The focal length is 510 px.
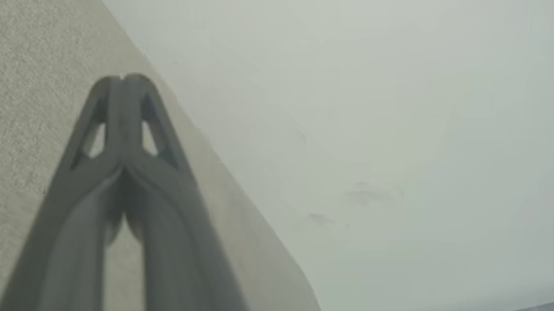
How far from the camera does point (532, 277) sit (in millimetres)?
1211

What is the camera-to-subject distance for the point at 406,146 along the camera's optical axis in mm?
878

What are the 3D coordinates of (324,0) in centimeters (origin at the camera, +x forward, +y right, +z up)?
(65.8, 6.3, 19.9)

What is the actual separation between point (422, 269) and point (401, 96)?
467 mm

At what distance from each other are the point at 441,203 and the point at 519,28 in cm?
35.5

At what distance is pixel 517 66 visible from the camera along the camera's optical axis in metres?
0.792

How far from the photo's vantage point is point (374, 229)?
3.365 feet

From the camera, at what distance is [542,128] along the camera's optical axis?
2.927 feet

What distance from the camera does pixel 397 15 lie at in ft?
2.278

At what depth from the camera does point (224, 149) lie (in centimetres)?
82.5

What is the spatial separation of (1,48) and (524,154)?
87.0 cm

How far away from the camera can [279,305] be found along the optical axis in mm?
534

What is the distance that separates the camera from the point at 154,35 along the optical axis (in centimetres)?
64.9

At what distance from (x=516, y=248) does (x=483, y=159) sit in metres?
0.284

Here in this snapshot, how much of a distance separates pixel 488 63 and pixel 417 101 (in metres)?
0.105

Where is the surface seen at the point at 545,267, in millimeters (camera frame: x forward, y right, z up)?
(1187, 510, -208)

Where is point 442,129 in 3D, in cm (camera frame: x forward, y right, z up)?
(86.1, 24.6, 4.5)
